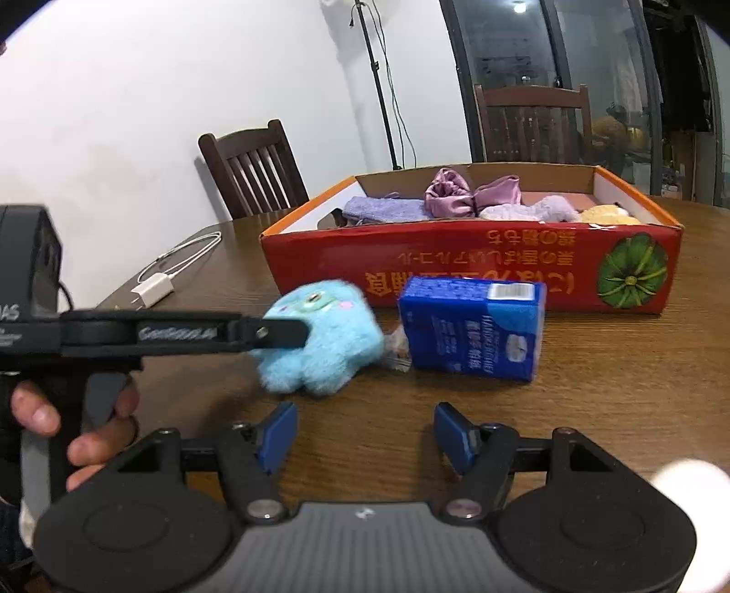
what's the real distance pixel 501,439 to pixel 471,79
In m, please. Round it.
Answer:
2.01
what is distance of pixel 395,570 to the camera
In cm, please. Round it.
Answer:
4
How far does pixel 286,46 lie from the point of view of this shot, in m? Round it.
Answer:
1.00
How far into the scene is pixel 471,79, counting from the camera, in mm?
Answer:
1416
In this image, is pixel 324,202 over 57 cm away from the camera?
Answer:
No.
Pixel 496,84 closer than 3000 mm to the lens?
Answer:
Yes.
